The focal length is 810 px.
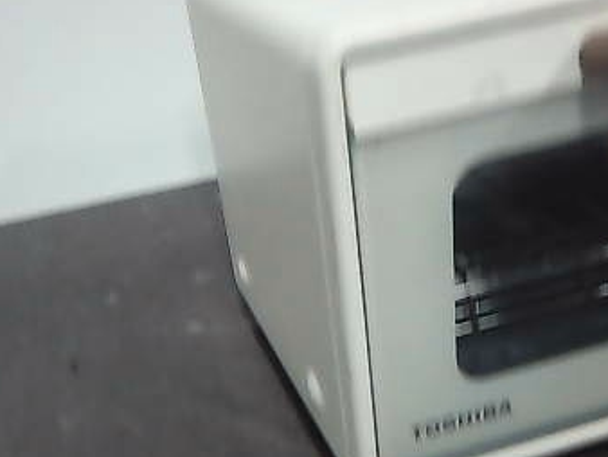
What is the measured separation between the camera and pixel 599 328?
0.320 m

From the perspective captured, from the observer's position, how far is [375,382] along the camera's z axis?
0.938 feet

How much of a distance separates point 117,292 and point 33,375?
9.8 centimetres

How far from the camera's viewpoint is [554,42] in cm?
25.4

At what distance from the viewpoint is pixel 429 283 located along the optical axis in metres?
0.276

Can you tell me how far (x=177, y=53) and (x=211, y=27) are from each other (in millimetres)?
315

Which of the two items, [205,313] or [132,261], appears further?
[132,261]

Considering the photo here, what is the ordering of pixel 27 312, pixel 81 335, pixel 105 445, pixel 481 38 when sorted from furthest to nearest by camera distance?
pixel 27 312 → pixel 81 335 → pixel 105 445 → pixel 481 38

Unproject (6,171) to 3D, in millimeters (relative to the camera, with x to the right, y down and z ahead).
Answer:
(-244, -46, 669)

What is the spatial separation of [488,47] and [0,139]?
507 mm

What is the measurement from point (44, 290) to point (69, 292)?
0.069ft

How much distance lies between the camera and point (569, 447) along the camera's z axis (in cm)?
32.5

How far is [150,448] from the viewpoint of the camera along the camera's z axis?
388mm

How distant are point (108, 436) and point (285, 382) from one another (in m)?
0.096

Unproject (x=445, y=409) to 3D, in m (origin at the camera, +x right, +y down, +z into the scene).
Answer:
(0.052, 0.067, 0.301)

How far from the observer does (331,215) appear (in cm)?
25.8

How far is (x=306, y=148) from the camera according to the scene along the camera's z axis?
0.260 metres

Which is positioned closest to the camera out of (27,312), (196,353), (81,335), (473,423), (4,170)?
(473,423)

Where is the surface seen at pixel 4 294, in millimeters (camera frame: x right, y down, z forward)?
(-209, 46, 561)

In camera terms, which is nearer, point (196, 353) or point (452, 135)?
point (452, 135)

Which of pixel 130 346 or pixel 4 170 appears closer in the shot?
pixel 130 346

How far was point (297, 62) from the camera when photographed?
25.0 cm
